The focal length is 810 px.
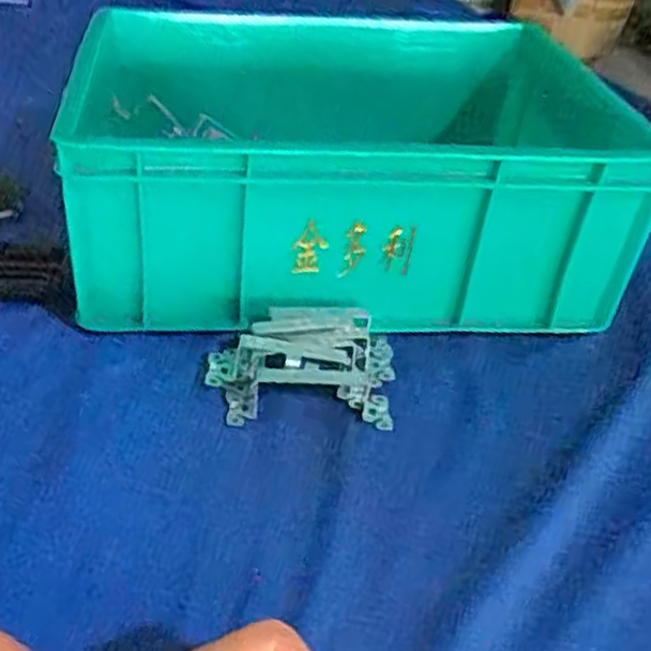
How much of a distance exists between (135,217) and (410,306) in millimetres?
205

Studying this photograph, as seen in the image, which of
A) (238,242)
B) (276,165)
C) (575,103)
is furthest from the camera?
(575,103)

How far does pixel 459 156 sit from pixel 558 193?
77mm

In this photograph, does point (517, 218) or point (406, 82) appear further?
point (406, 82)

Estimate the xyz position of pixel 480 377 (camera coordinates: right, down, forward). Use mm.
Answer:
(111, 38, 594)

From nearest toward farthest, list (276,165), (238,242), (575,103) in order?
(276,165)
(238,242)
(575,103)

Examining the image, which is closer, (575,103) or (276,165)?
(276,165)

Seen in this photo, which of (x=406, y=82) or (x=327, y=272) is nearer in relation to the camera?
(x=327, y=272)

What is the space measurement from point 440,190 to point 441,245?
4.5cm

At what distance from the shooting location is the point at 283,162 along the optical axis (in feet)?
1.672

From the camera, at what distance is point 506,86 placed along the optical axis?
0.772 m

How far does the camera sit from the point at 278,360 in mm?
519

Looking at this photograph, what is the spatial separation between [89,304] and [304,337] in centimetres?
15.4

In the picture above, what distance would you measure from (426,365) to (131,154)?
256 millimetres

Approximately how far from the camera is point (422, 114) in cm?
82.4

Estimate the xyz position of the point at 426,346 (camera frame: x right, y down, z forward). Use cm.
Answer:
(7.4, 1.5, 60.2)

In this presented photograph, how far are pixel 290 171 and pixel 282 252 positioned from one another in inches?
2.65

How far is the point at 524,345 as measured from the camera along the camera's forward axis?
23.91 inches

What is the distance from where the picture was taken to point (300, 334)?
0.540m

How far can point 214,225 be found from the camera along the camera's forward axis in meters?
0.550

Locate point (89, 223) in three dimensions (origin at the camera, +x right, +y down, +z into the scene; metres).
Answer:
(-0.157, -0.068, 0.526)

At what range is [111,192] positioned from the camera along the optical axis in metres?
0.511

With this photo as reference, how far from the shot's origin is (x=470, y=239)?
564 mm
